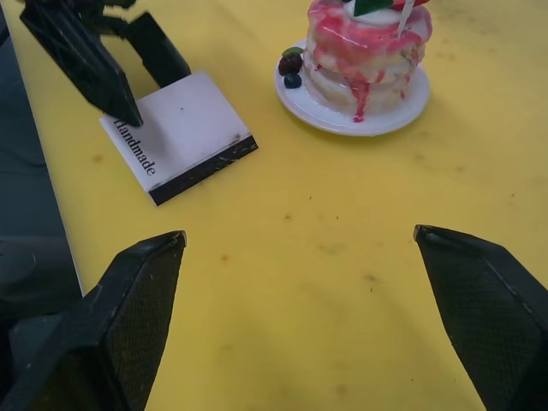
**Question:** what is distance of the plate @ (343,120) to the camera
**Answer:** 24.7 centimetres

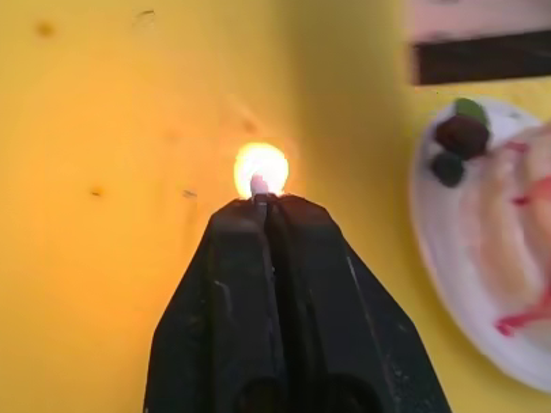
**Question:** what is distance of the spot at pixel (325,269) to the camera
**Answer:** 7.3 centimetres

